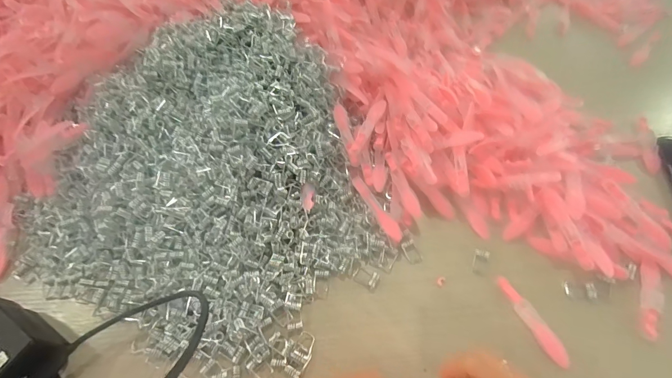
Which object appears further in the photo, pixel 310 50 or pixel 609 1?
pixel 609 1

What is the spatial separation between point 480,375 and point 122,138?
0.398m

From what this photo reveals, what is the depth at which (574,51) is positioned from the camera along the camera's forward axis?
0.488 m

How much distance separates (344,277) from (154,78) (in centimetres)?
30.6

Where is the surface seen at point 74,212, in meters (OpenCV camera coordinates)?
(-0.279, 0.025, 0.374)

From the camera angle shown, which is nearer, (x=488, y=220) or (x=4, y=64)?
(x=488, y=220)

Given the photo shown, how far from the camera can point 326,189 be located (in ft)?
1.243

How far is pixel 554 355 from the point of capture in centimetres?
28.1

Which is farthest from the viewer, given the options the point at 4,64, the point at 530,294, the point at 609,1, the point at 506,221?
the point at 609,1

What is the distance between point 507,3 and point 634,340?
486 mm

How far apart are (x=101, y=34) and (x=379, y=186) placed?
35.6 centimetres

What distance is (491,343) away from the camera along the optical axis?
28.9cm

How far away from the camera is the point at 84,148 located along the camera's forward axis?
379mm

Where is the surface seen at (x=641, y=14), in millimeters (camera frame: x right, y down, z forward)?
(427, -244, 491)

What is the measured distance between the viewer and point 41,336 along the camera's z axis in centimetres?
29.3

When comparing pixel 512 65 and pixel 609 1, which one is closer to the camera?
pixel 512 65

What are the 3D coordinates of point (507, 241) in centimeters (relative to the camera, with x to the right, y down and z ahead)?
(16.4, 5.0, 33.5)

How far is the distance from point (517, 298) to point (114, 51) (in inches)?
19.51

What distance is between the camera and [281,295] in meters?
0.328

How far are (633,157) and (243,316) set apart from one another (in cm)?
42.8

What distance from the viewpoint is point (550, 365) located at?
0.911ft

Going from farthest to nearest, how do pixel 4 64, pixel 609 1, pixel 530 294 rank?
pixel 609 1, pixel 4 64, pixel 530 294

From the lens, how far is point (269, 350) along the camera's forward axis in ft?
0.978
